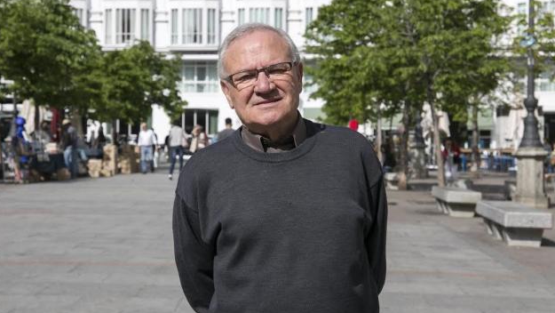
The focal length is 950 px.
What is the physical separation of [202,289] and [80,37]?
31237mm

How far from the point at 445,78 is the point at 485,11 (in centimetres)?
204

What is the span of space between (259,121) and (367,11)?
23099 millimetres

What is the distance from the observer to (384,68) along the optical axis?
2011 cm

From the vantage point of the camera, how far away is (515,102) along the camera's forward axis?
39181mm

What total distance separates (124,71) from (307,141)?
43.0 metres

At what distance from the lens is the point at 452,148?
1463 inches

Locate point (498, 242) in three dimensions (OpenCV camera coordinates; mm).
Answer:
(2927, 1135, 12547)

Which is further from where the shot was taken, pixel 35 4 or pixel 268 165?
pixel 35 4

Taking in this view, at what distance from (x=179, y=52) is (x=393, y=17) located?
42.9 m

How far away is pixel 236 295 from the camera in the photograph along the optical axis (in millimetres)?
2748

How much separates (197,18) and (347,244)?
60.7 meters

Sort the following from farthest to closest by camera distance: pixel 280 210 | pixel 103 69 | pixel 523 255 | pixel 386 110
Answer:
pixel 103 69
pixel 386 110
pixel 523 255
pixel 280 210

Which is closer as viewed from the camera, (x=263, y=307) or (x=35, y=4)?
(x=263, y=307)

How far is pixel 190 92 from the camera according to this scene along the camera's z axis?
6347cm

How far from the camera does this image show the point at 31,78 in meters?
26.9

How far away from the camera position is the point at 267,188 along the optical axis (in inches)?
107

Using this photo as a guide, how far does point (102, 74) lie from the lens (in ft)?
144

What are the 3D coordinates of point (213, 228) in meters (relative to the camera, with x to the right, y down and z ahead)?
(-0.19, 0.21, 2.79)

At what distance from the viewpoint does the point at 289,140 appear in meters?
2.87

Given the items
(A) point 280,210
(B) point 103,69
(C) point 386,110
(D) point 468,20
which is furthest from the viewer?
(B) point 103,69

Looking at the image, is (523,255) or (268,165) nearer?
(268,165)

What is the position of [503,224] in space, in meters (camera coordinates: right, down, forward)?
(2.86, 0.86, 12.02)
